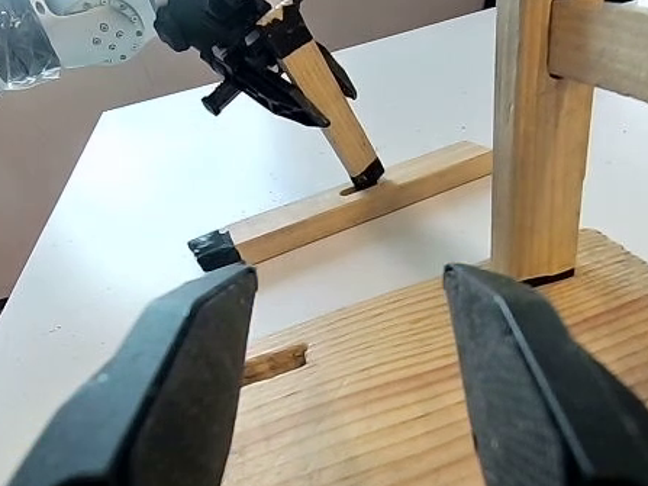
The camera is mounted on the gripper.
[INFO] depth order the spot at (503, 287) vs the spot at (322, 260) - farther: spot at (322, 260)
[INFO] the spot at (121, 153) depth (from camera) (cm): 59.2
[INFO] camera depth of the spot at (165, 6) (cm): 32.1
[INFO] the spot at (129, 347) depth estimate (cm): 7.0
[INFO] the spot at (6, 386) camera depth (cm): 27.5
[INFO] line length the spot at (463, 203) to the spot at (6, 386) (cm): 31.1
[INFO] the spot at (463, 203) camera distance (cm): 31.5
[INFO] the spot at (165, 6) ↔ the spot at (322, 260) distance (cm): 20.7
